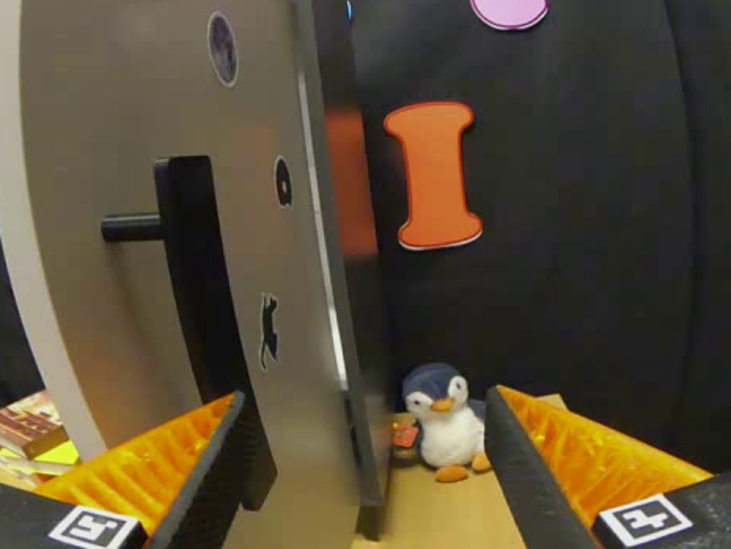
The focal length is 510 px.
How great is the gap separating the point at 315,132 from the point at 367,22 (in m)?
0.515

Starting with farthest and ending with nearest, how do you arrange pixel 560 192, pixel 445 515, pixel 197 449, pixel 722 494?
pixel 560 192 > pixel 445 515 > pixel 197 449 > pixel 722 494

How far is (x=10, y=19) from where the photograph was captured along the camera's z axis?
0.095 meters

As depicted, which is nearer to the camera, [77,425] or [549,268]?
[77,425]

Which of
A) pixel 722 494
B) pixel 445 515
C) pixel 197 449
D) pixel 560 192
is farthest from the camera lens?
pixel 560 192

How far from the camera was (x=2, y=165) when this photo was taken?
4.22 inches

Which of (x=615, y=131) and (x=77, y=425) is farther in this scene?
(x=615, y=131)

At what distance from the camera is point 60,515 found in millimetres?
76

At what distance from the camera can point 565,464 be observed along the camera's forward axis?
113 mm

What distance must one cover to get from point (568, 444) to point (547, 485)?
0.022m

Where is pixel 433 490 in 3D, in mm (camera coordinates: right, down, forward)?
(92, 356, 671)

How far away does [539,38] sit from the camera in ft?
2.558

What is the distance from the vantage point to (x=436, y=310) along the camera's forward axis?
2.941 ft

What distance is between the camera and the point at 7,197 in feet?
0.360

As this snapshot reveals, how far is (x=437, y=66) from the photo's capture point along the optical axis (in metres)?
0.803

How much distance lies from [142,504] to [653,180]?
3.103 ft

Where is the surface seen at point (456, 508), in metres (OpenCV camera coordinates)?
(0.118, 0.370, 0.625)

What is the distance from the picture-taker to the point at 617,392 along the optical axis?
907mm

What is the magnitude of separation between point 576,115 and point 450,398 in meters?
0.578

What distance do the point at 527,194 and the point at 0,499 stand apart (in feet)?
2.843

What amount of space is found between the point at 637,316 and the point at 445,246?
0.402 m

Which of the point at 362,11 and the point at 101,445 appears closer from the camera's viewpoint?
the point at 101,445

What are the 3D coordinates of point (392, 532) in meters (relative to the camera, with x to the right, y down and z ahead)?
(0.033, 0.399, 0.606)
